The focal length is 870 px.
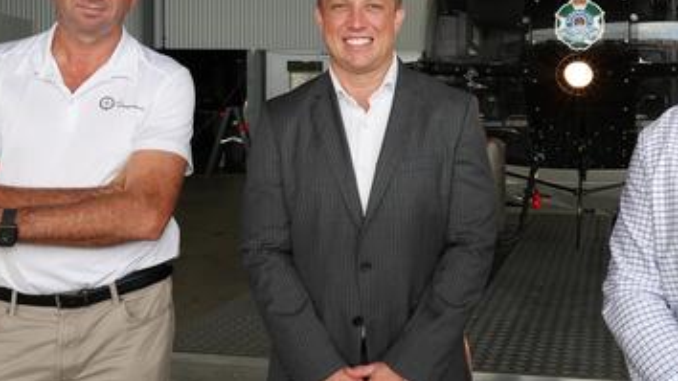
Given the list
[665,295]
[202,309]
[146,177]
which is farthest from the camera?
[202,309]

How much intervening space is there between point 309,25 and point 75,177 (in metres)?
12.1

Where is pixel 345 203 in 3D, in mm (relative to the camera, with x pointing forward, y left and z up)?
(1574, -14, -24)

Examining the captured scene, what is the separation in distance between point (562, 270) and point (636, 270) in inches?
103

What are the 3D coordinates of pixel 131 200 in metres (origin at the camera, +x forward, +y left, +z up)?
(1.80, 0.41, -0.02)

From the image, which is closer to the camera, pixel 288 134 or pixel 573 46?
pixel 288 134

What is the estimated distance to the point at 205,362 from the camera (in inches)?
118

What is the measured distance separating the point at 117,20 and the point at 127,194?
0.38 m

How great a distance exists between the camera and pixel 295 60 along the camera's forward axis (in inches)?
498

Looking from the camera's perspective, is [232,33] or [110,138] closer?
[110,138]

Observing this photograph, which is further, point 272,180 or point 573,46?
point 573,46

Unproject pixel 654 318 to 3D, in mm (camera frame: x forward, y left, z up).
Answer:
(1376, -513, -210)

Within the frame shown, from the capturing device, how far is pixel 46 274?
1854 millimetres

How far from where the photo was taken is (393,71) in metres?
1.65

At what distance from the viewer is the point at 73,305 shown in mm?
1875

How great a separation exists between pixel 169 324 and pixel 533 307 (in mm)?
1750

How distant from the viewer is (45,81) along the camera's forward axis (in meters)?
1.89

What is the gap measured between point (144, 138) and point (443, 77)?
2.63 meters

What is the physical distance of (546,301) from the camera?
340 centimetres

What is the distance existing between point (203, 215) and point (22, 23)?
7.82 ft

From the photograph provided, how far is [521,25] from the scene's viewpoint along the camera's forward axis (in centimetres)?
402

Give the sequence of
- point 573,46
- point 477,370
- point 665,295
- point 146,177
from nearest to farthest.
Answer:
point 665,295
point 146,177
point 477,370
point 573,46

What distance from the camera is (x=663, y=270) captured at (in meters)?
1.43
